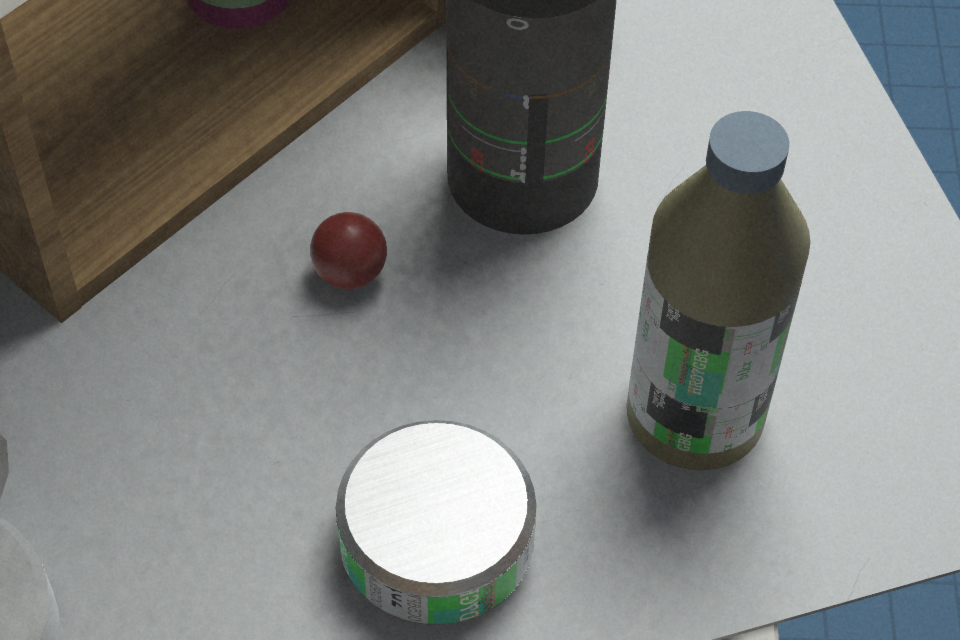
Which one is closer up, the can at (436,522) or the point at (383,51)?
the can at (436,522)
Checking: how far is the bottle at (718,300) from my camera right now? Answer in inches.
28.6 in
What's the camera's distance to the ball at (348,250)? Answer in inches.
33.9 in
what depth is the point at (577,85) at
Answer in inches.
32.7 in
